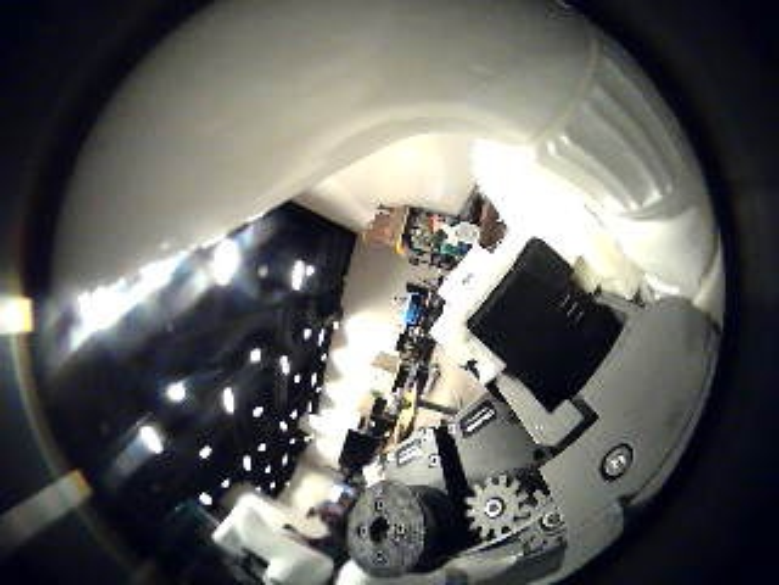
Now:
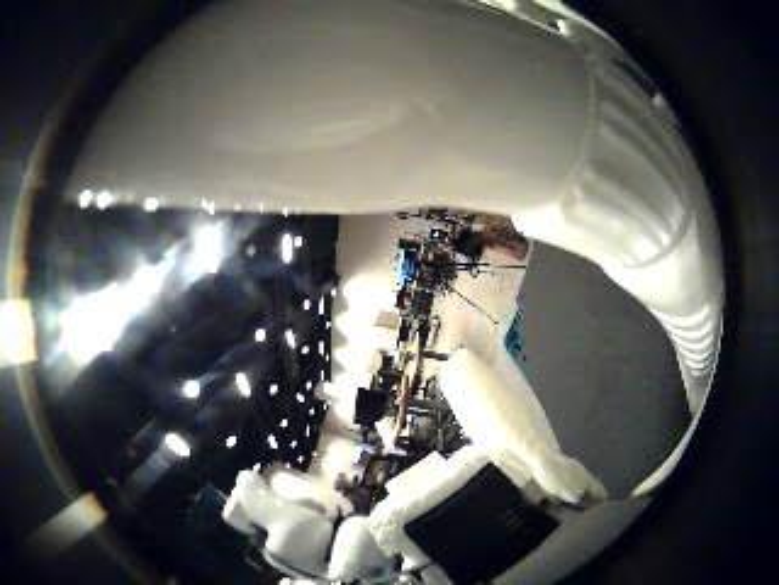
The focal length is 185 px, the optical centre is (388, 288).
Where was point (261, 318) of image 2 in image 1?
[260, 338]
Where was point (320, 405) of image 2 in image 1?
[302, 437]
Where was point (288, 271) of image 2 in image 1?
[294, 297]
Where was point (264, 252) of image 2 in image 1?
[274, 274]
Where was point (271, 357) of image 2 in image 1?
[262, 378]
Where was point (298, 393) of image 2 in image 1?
[282, 420]
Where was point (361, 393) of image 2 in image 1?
[351, 435]
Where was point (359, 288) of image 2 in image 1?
[361, 326]
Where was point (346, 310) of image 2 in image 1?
[345, 346]
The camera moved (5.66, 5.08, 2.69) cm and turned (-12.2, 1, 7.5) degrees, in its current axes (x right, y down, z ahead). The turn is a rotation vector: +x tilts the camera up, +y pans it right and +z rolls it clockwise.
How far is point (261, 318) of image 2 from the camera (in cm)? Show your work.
Match in image 1: (260, 338)
Lens distortion: too large to triangulate
Depth by eye ~ 358.4 cm
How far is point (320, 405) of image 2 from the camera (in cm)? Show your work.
Match in image 1: (302, 437)
Lens distortion: too large to triangulate
Depth by eye ~ 657.8 cm
